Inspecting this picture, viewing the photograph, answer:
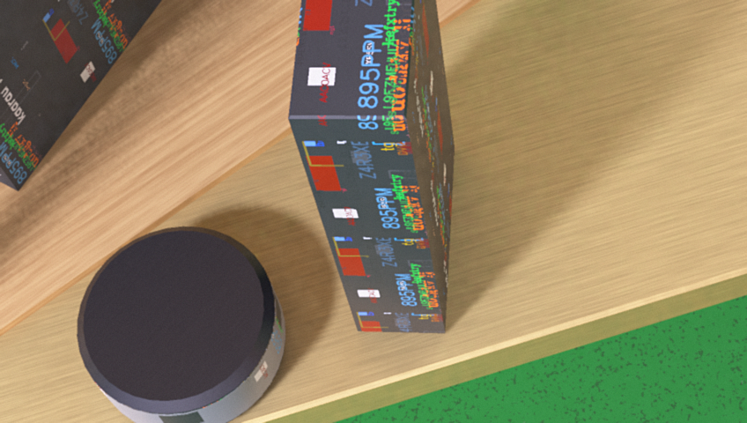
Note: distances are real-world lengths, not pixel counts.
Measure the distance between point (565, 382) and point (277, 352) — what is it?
923 mm

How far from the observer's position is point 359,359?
0.613 meters

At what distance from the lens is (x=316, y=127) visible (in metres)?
0.459

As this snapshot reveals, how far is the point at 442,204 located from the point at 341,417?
0.360 feet

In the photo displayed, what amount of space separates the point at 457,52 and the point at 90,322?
0.710 ft

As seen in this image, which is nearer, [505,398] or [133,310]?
[133,310]

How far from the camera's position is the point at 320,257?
637 mm

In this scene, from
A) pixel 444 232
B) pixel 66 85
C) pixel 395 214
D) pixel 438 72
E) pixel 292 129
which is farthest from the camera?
pixel 66 85

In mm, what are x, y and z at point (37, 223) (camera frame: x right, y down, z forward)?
(-155, 5, 655)

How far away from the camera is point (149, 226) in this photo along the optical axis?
0.649 meters

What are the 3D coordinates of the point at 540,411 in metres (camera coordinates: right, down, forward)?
(0.173, 0.208, 1.474)

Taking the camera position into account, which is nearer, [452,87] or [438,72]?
[438,72]

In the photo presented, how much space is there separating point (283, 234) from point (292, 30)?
0.107 m

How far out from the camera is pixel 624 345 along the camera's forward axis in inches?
58.93

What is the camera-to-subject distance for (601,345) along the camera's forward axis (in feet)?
4.921

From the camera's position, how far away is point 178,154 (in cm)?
66.3

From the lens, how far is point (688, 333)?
4.904 feet
